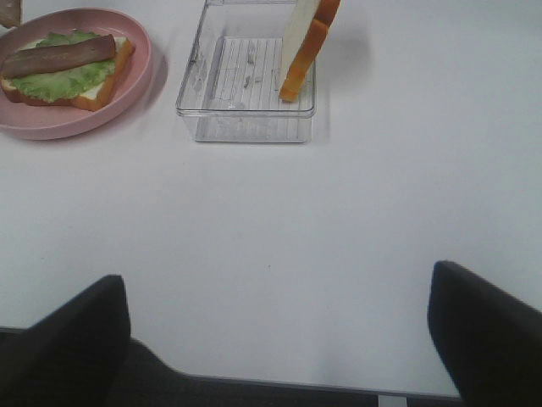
**Question:** How far is the spot at [456, 47] from me, looking through this camera? A rough figure will do.
**Answer:** Roughly 489 millimetres.

**Question:** Looking at this photo, what's the depth of the spot at [208, 137]? A rough figure will do.
**Answer:** Roughly 425 millimetres.

**Question:** Camera distance of the spot at [367, 192]? A rough figure will do.
**Answer:** Roughly 382 millimetres.

